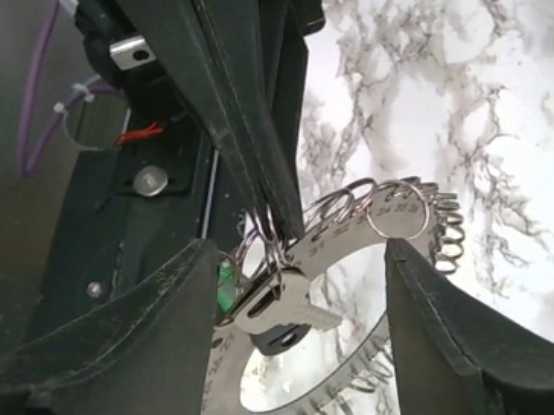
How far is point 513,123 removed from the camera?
493 millimetres

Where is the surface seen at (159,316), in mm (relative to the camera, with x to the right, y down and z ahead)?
(-19, 17, 98)

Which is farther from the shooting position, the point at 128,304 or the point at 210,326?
the point at 210,326

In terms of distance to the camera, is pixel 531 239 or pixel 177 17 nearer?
pixel 177 17

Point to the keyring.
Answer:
(358, 228)

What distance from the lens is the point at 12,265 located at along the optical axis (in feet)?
1.683

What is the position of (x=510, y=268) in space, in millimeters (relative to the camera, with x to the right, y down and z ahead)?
(173, 45, 434)

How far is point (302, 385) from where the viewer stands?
16.65 inches

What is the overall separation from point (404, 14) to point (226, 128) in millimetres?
466

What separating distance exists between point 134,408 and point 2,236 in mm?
494

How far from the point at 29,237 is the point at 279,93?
38.9 cm

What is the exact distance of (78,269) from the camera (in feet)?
1.635

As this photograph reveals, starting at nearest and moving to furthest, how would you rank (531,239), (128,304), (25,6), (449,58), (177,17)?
(128,304), (177,17), (531,239), (449,58), (25,6)

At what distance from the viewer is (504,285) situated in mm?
428

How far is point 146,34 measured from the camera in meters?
0.163

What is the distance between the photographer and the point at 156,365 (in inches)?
3.76

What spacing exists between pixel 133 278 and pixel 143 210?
0.062 metres

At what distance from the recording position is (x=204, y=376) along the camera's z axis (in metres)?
0.131
